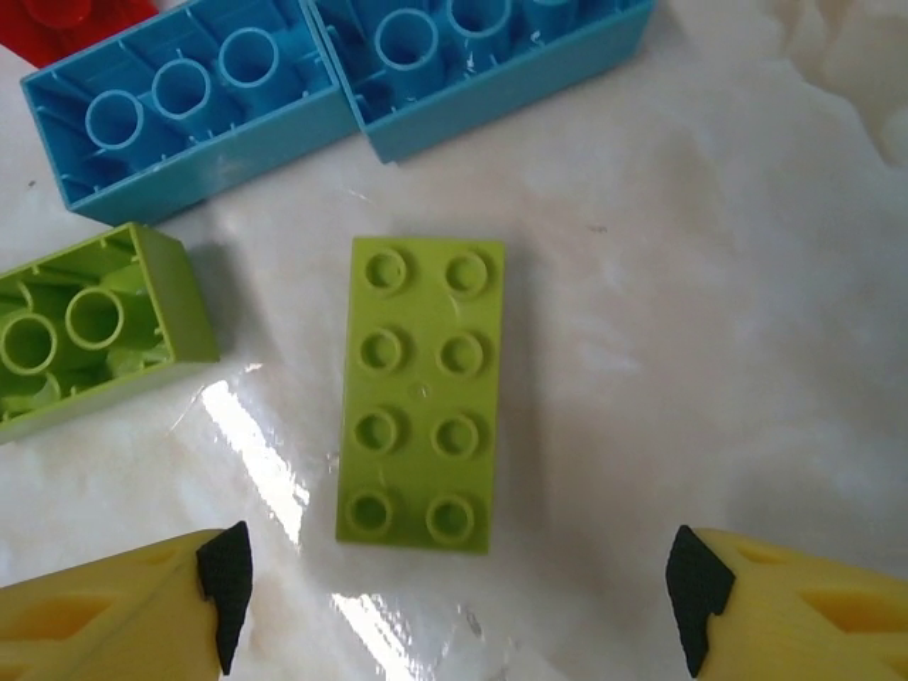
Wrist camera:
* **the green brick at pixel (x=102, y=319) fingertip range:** 0.09 meters
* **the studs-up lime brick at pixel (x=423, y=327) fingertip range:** 0.04 meters
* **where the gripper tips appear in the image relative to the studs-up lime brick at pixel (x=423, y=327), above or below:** below
